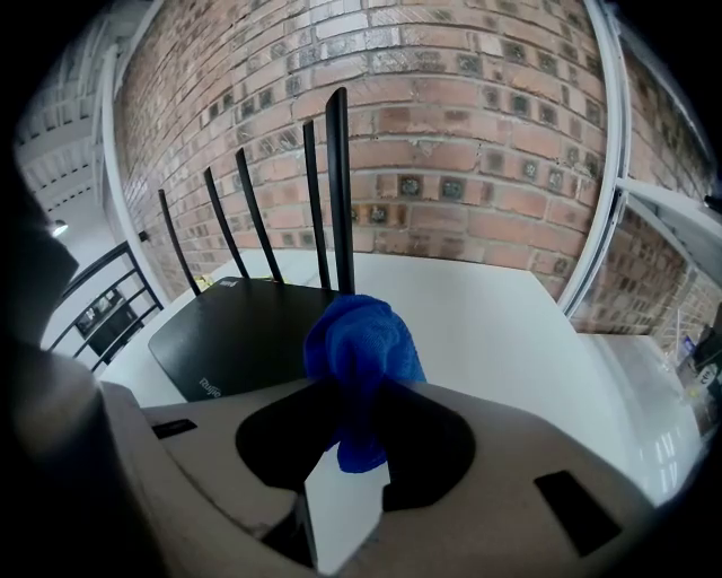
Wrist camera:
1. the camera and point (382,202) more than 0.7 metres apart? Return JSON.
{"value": false}
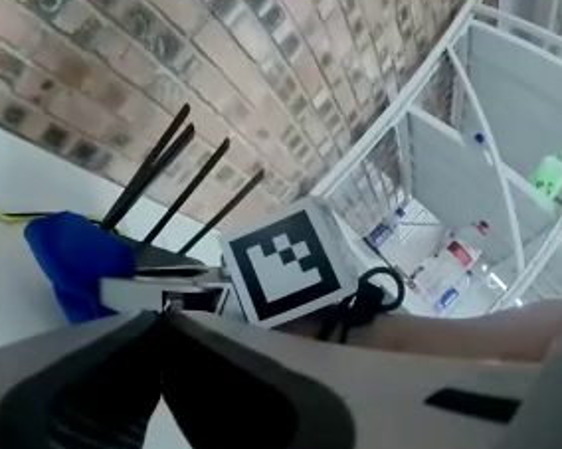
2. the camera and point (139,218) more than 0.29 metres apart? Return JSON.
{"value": true}
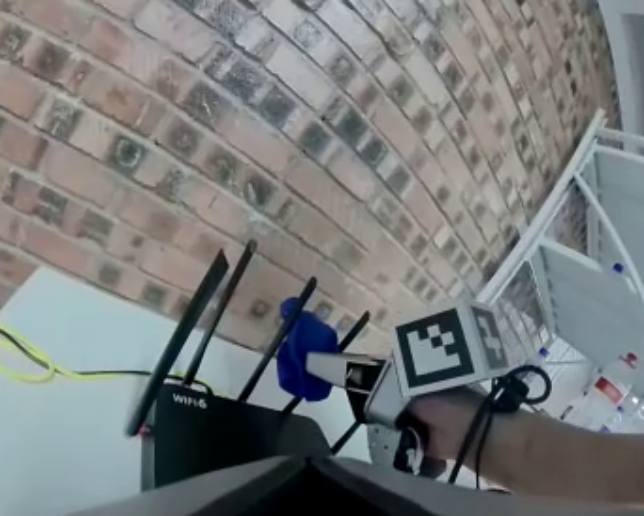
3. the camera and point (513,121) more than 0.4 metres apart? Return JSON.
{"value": true}
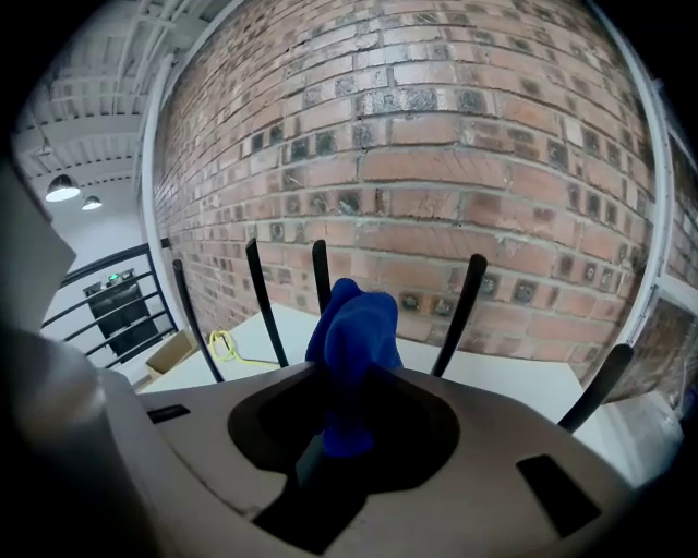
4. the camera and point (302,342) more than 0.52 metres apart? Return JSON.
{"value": false}
